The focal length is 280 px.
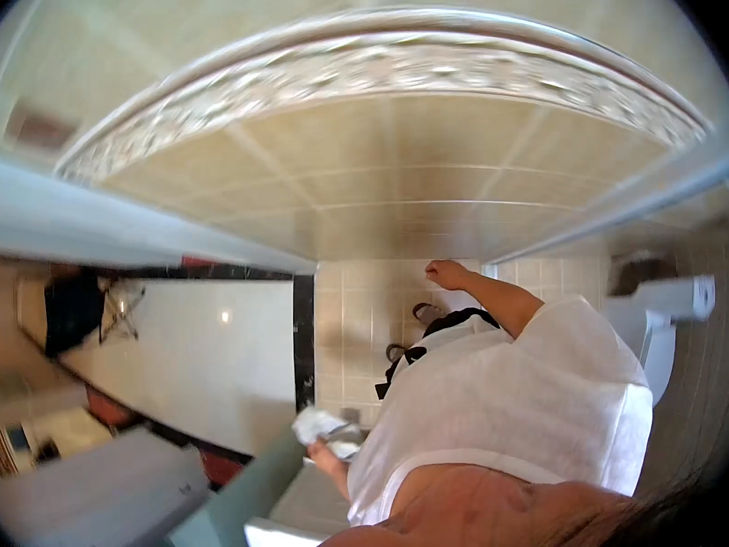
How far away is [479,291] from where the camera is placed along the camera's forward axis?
1.708 ft

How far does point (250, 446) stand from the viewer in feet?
4.577

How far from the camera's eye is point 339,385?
4.482ft

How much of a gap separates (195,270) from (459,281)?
153.3 centimetres

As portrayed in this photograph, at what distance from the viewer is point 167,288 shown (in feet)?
5.103

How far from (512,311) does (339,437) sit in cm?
46.5

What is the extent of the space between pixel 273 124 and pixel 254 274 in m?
1.340

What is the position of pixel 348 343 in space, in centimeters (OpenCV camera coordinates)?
(-8.0, 35.3, 138.2)

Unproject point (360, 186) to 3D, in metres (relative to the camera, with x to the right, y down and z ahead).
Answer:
(-0.005, -0.139, 0.435)

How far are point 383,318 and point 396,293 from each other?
5.51 inches

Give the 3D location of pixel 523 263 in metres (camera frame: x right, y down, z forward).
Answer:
(0.813, -0.053, 1.262)

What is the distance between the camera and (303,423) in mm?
620

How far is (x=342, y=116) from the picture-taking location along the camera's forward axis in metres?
0.240

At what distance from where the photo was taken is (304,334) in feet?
4.631

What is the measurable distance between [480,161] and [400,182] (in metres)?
0.132

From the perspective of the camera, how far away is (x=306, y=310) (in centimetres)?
141.3

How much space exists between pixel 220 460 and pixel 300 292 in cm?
140.4

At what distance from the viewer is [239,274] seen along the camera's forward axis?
1472mm
